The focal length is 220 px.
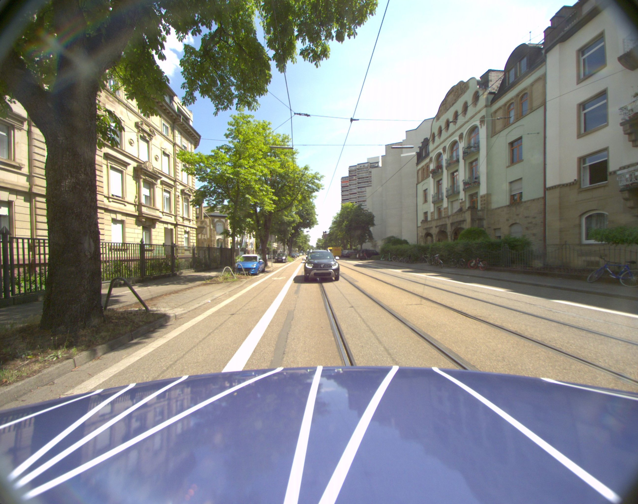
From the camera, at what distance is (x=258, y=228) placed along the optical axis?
21.9m

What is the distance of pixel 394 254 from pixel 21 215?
1244 inches

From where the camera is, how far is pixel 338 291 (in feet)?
29.7

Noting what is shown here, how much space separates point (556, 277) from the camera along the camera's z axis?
10467 mm

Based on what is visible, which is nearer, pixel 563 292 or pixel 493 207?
pixel 563 292

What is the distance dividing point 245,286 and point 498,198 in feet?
76.8

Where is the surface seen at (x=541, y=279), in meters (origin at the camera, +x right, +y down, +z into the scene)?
(10.89, 1.22, 11.02)

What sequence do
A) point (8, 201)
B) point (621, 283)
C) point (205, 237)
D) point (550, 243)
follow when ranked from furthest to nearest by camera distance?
point (205, 237)
point (550, 243)
point (8, 201)
point (621, 283)

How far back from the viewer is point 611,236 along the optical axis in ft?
31.7

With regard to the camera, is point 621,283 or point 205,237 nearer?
point 621,283

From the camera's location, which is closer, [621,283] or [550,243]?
[621,283]

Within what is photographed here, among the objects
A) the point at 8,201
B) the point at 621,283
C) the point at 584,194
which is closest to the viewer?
the point at 621,283

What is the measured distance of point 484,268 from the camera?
47.9 feet

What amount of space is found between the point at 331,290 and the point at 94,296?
7.00 metres

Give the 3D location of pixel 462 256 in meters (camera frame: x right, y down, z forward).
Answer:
(10.78, 0.12, 17.00)

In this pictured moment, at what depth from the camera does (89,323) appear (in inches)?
159

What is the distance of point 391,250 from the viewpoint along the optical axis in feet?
104

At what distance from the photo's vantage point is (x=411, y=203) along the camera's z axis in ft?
139

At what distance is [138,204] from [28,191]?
24.2 ft

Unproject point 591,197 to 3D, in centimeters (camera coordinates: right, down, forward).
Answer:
(1694, -354, 1398)

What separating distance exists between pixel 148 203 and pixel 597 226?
111ft

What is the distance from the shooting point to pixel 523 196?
60.1 feet

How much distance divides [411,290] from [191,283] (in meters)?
11.0
